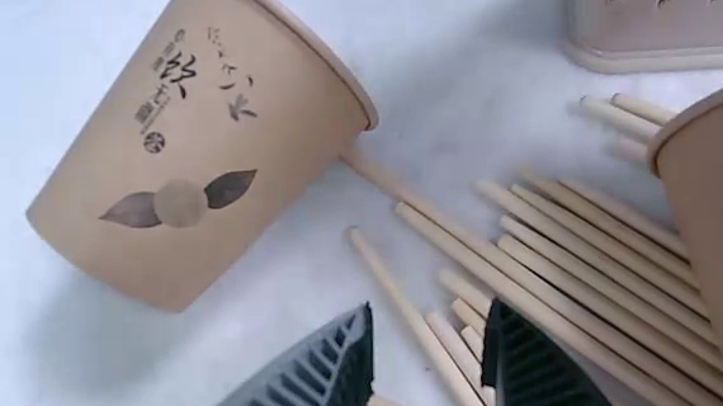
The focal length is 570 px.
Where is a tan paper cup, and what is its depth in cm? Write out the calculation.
Position in the image: (232, 105)
Edges: (122, 291), (296, 19)
Apparent span = √((296 − 122)² + (291 − 19)²) = 323 px
Real span ≈ 7.7 cm
Distance = focal length × real span ÷ apparent span = 570 × 7.7 ÷ 323 = 13.6 cm
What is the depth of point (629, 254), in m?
0.159
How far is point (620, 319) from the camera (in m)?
0.154
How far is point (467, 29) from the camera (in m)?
0.197
